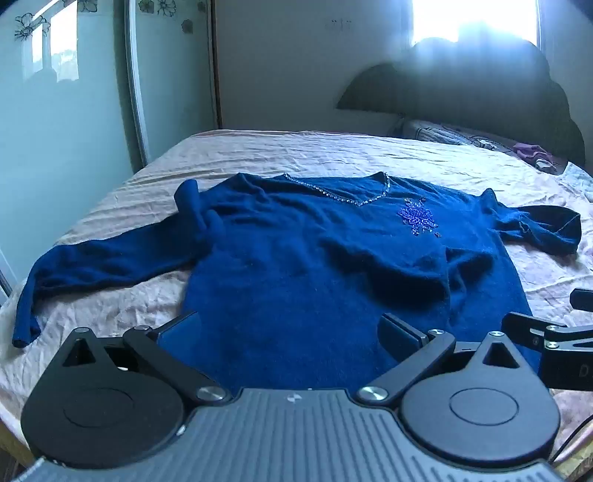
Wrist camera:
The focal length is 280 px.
**Is the blue knit sweater at column 315, row 259 nearer to the point the photo was taken from than the dark headboard at column 481, row 92? Answer yes or no.**
yes

**Between the blue knit sweater at column 315, row 259 and the surface at column 255, row 181, how far is it, in centimeters? Digits only.**
22

**Is it the surface at column 200, row 181 or the wrinkled pink sheet at column 333, row 156 that's closer to the camera?**
surface at column 200, row 181

**Has the surface at column 394, row 379 got more than 5.3 centimeters of space between it and the camera? Answer yes or no.**
yes

**How far is the surface at column 266, row 22 from where the picture was taken, in centimeters? Digits only.**
120

**how much deeper in the frame is the surface at column 286, row 41 than the mirrored wardrobe at column 74, row 111
(Unit: centimeters) Digits only.**
70

**Work out how far the dark headboard at column 481, row 92 is from the surface at column 335, row 150. (Unit: centimeters) Digits only.**
140

